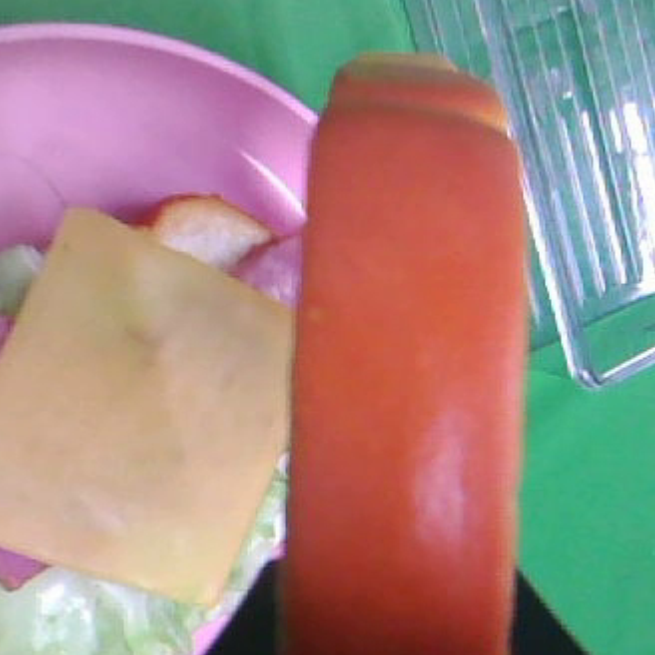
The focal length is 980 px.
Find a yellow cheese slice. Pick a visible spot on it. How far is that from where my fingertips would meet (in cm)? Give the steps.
Where the fingertips would meet: at (378, 626), depth ≈ 12.1 cm
Yellow cheese slice: at (118, 450), depth ≈ 25.1 cm
Ahead = object depth - fingertip depth = 25.1 - 12.1 = 13.0 cm
Right of the fingertips ≈ -6.6 cm
Down from the fingertips ≈ -1.1 cm
Total distance = sqrt(ahead^2 + right^2 + down^2) = sqrt(13.0^2 + (-6.6)^2 + (-1.1)^2) = 14.6 cm
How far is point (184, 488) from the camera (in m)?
0.261
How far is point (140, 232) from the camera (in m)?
0.260
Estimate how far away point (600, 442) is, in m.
0.394
